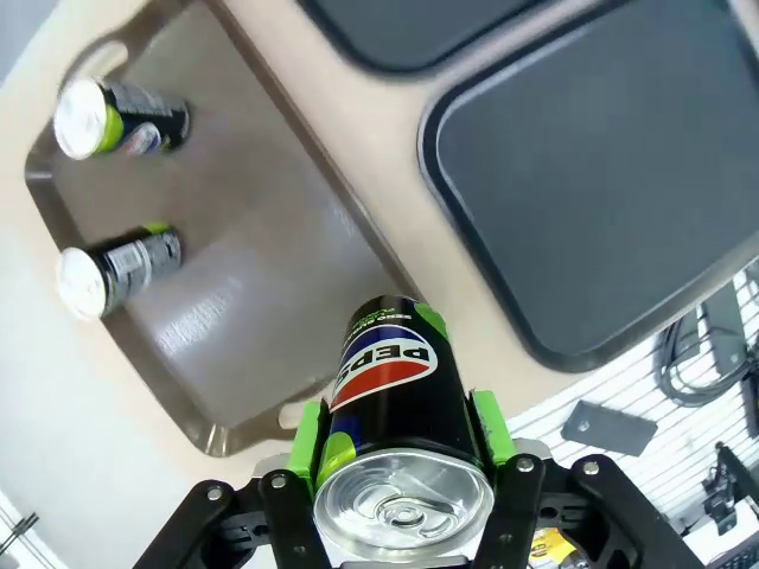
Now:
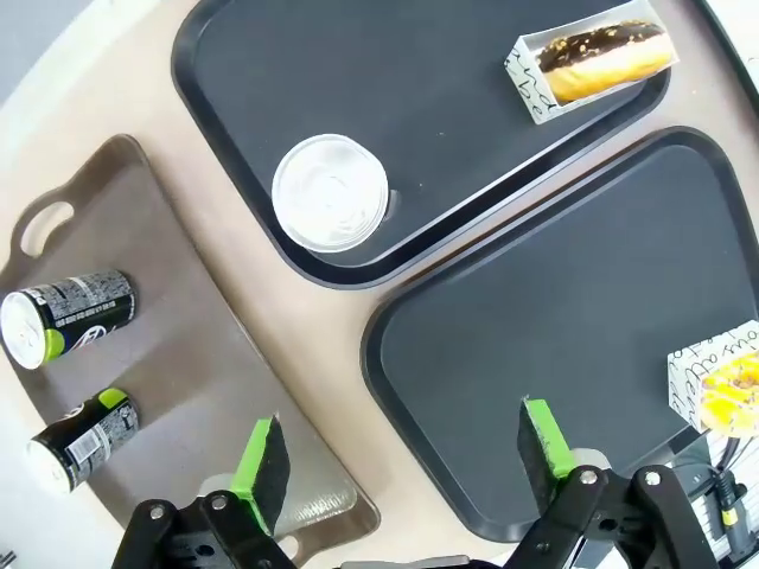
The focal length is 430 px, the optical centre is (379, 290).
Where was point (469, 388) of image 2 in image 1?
[523, 187]
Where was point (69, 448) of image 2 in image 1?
[108, 255]
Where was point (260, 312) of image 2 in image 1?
[318, 117]
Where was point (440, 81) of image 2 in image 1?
out of view
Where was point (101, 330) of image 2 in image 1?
[156, 135]
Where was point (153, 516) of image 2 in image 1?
on the gripper
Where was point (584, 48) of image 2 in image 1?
out of view
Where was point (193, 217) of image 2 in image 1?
[255, 38]
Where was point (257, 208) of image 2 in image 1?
[319, 23]
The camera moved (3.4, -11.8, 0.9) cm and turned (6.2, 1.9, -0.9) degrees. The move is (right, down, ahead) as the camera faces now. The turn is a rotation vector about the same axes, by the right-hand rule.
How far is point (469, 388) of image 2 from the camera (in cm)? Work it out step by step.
In image 1: (523, 187)
Lens distortion: too large to triangulate
Estimated depth: about 31.8 cm
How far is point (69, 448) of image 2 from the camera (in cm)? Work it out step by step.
In image 1: (108, 255)
Lens distortion: too large to triangulate
Estimated depth: about 24.9 cm
